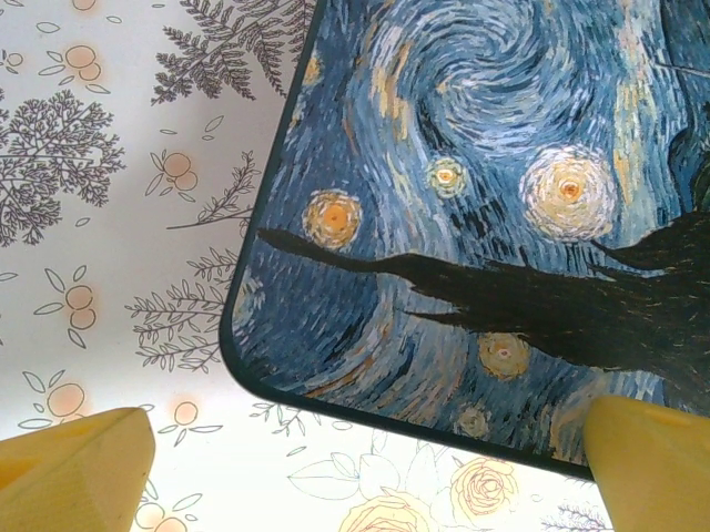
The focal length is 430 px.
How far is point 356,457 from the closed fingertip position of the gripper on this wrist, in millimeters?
75

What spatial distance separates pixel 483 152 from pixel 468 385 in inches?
2.10

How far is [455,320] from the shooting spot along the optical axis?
0.304ft

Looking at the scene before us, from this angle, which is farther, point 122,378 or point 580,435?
point 122,378

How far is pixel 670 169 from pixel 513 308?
0.050 m

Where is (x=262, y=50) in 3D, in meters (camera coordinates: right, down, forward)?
(-0.040, -0.089, 0.177)

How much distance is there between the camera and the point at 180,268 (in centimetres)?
16.4

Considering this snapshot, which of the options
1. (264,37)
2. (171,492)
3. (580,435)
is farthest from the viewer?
(264,37)

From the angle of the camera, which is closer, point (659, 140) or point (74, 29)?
point (659, 140)

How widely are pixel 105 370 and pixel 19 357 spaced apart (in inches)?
1.23

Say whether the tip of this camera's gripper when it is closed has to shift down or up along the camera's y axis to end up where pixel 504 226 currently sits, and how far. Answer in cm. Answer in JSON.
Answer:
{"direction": "up", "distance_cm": 4.3}

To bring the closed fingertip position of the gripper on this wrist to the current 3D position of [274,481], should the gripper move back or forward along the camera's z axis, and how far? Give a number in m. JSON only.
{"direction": "forward", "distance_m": 0.063}

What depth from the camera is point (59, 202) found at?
0.537ft

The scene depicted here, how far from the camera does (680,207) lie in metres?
0.098

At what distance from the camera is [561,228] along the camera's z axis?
0.319 ft

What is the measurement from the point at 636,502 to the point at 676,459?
0.016 m

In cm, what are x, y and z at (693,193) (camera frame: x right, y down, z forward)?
(7.8, -1.7, 9.9)

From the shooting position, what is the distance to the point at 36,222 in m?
0.162

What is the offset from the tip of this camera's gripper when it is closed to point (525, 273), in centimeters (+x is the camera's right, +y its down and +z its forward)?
(3.5, -3.3, 0.2)

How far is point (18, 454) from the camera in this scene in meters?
0.071

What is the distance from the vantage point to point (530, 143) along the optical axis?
0.102m

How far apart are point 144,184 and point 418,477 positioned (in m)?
0.153

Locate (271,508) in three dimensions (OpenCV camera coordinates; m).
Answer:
(-0.032, 0.087, 0.155)

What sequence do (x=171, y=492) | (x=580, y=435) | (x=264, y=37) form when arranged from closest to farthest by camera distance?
(x=580, y=435), (x=171, y=492), (x=264, y=37)

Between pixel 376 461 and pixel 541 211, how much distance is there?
111 millimetres

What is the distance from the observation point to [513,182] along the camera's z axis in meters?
0.100

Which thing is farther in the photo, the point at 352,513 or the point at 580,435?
the point at 352,513
